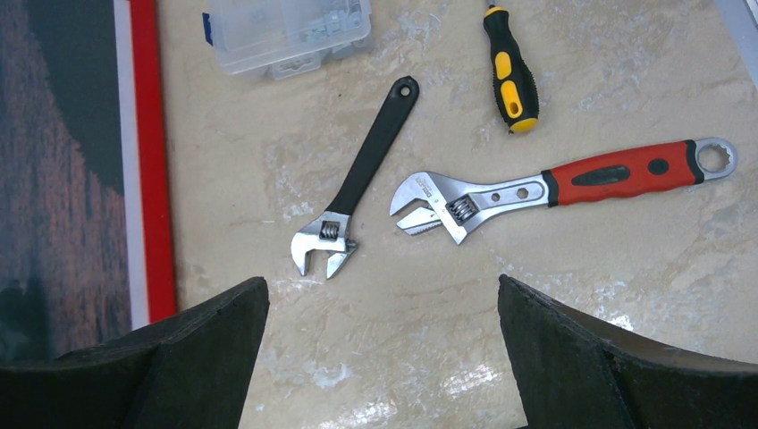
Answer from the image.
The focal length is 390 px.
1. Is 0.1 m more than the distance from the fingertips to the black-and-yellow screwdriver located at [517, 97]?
no
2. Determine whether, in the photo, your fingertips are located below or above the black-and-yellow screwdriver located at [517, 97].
below
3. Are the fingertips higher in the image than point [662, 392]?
yes
